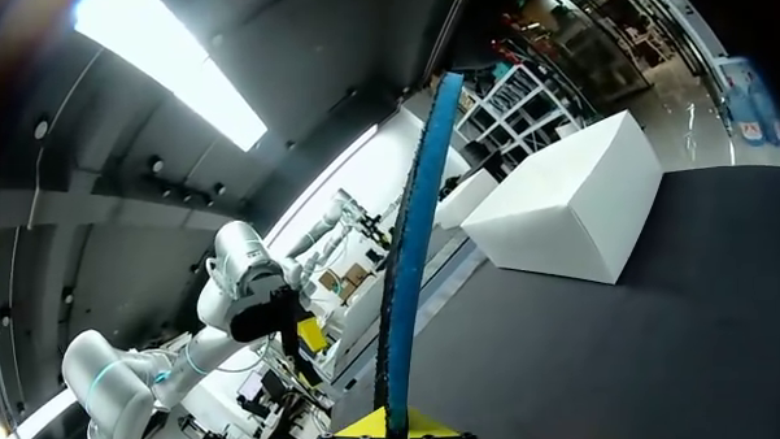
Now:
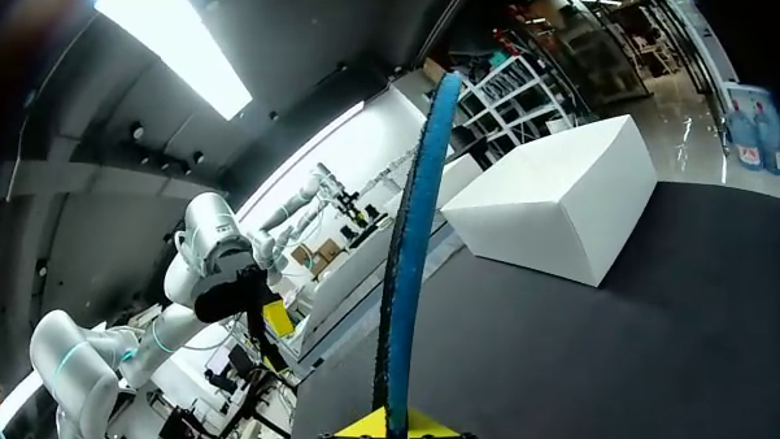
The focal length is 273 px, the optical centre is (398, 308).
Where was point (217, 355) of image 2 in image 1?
[249, 380]
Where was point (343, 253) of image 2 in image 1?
[370, 277]
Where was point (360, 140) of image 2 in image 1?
[377, 164]
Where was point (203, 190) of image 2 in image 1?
[227, 220]
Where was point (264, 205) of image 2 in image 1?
[288, 233]
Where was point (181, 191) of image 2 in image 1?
[204, 222]
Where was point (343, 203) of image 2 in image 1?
[366, 226]
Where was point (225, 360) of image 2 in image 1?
[257, 385]
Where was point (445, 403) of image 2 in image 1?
[475, 411]
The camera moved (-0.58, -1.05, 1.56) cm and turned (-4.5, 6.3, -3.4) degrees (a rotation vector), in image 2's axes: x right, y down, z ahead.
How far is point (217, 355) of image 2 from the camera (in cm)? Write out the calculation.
Match in image 1: (249, 380)
Lens distortion: too large to triangulate
Estimated depth ~ 439.1 cm
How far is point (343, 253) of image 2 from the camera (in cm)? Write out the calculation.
Match in image 1: (370, 277)
Lens distortion: small
Without the rotation = (370, 277) rotated by (4.5, -6.3, 3.4) degrees = (341, 252)
Shift in x = 341 - 343 = -2 px, too small to triangulate
Estimated depth ~ 429.4 cm
